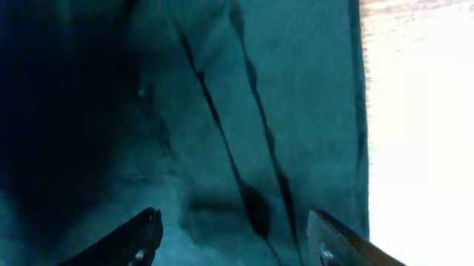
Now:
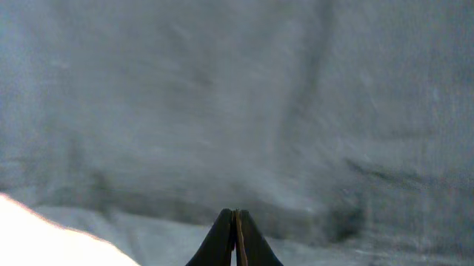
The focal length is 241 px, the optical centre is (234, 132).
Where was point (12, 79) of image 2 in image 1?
out of view
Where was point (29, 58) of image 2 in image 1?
out of view
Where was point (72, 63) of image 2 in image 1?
out of view
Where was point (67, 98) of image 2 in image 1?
out of view
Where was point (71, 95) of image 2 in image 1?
out of view
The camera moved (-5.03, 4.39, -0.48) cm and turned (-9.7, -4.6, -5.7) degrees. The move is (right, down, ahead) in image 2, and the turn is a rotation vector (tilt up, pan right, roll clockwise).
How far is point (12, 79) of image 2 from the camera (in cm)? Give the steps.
Same point in image 1: out of view, so can't triangulate
Depth by eye ≈ 23.4 cm
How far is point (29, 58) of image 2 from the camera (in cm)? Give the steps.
Same point in image 1: out of view, so can't triangulate
Depth by eye ≈ 21.4 cm
